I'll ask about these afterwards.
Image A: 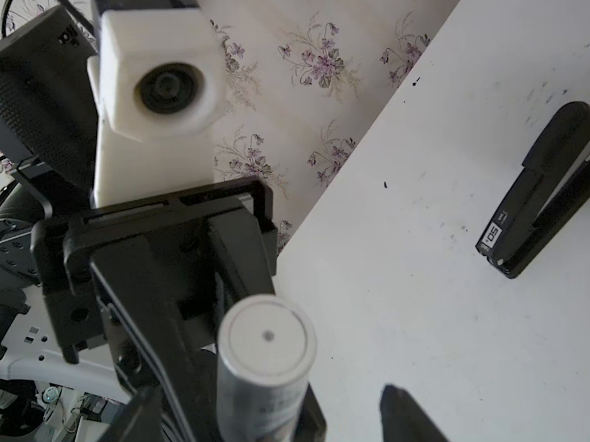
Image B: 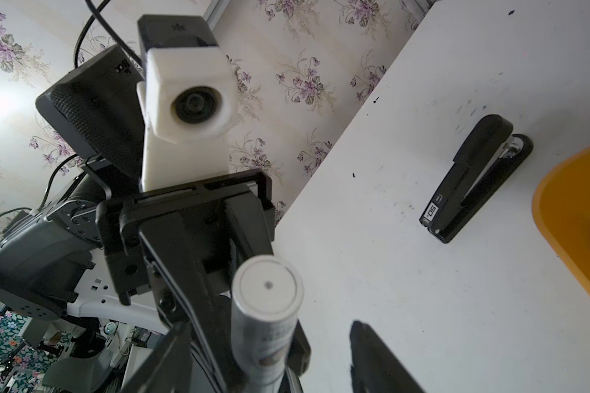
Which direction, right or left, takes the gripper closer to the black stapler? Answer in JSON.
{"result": "right"}
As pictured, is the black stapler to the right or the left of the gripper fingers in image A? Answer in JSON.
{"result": "right"}
